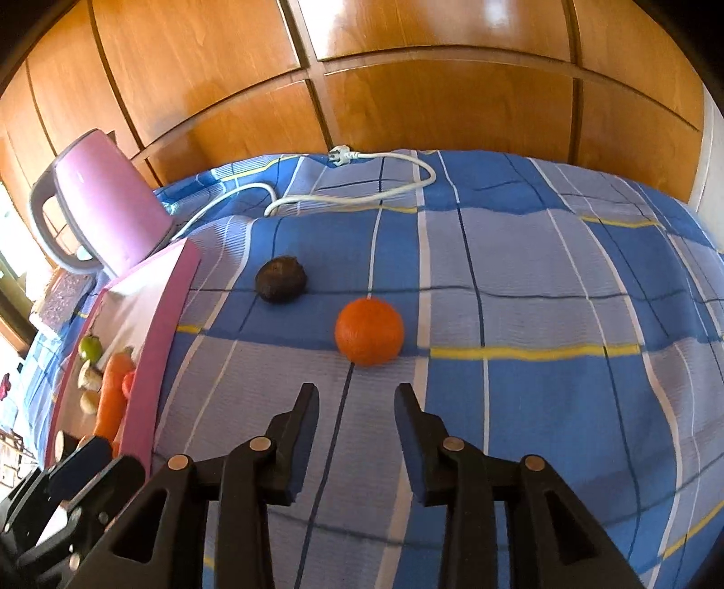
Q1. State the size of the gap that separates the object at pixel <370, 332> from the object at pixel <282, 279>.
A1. 6.0 cm.

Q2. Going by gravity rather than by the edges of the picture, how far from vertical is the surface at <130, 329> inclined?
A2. 89 deg.

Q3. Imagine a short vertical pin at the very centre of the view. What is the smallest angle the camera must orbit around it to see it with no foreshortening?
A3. 48 deg.

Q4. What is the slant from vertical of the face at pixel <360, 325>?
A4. 68 deg.

